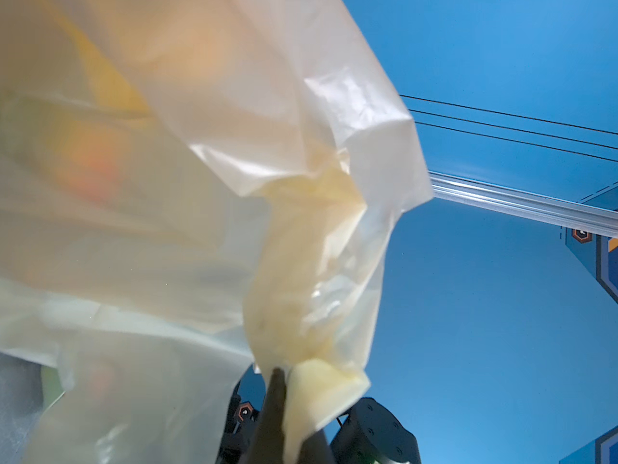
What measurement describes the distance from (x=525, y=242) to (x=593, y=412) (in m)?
0.342

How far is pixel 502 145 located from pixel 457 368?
0.459 metres

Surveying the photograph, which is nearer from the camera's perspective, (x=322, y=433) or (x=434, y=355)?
(x=322, y=433)

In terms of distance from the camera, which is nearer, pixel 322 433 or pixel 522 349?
pixel 322 433

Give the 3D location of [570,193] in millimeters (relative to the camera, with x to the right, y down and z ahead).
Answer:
(591, -85, 768)

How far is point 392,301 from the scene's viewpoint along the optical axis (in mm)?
803

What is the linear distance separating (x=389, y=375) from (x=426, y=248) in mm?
291

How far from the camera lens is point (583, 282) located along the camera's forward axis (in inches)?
31.48

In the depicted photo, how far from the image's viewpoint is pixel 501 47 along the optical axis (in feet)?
1.509

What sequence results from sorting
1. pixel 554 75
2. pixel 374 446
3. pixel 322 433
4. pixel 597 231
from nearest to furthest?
pixel 322 433 < pixel 374 446 < pixel 554 75 < pixel 597 231

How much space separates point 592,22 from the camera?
0.400m

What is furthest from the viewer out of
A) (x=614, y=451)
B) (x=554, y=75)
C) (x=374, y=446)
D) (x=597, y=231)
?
(x=597, y=231)

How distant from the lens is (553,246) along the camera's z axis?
82.1 centimetres

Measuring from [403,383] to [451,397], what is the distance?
101 mm

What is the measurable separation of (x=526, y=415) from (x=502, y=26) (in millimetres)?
717

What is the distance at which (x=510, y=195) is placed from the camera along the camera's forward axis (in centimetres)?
81.6

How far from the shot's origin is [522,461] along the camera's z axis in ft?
2.375

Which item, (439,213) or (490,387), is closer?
(490,387)

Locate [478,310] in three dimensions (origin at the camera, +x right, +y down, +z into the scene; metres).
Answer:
(0.390, 0.166, 0.793)

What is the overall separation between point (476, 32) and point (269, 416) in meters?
0.531

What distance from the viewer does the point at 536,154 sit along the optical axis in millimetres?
665

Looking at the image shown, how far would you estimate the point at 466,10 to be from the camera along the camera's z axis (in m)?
0.420

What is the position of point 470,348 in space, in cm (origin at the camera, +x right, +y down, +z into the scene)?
(36.0, 24.2, 77.5)
